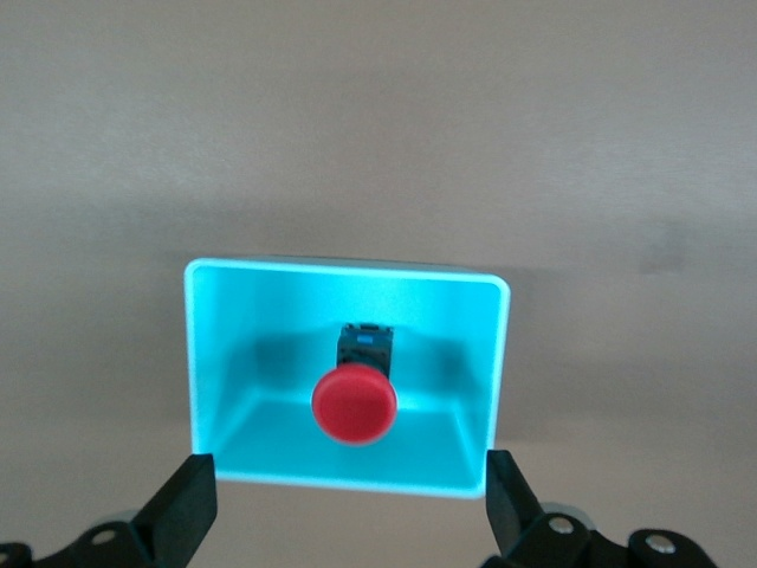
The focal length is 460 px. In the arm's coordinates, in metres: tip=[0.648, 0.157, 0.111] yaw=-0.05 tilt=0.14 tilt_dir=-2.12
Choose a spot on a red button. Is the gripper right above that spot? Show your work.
Red button: at (353, 397)
Where the gripper would land: (364, 409)
Offset right in the image: about -0.005 m
Offset up in the image: about 0.006 m
Image right, in the arm's axes = (cos(yaw), sin(yaw)) = (cos(-0.05), sin(-0.05)) = (0.999, -0.050)
Image up, in the arm's axes = (-sin(yaw), cos(yaw)) = (0.050, 0.999)
Move = offset right * image right + offset up * image up = -0.005 * (0.999, -0.050) + 0.006 * (0.050, 0.999) = (-0.005, 0.006) m
New position = tip + move = (0.648, 0.157) + (-0.005, 0.006) = (0.643, 0.163) m
Length of the move = sqrt((-0.005)^2 + 0.006^2) = 0.008 m
Lined up (within 0.02 m)? 0.008 < 0.02, so yes
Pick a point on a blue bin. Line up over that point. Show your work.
Blue bin: at (266, 318)
Where the gripper would land: (364, 409)
Offset right in the image: about -0.069 m
Offset up in the image: about 0.019 m
Image right, in the arm's axes = (cos(yaw), sin(yaw)) = (cos(-0.05), sin(-0.05)) = (0.999, -0.050)
Image up, in the arm's axes = (-sin(yaw), cos(yaw)) = (0.050, 0.999)
Move = offset right * image right + offset up * image up = -0.069 * (0.999, -0.050) + 0.019 * (0.050, 0.999) = (-0.068, 0.022) m
New position = tip + move = (0.648, 0.157) + (-0.068, 0.022) = (0.580, 0.179) m
Length of the move = sqrt((-0.068)^2 + 0.022^2) = 0.071 m
Lined up to begin with (within 0.02 m)? 0.071 >= 0.02, so no
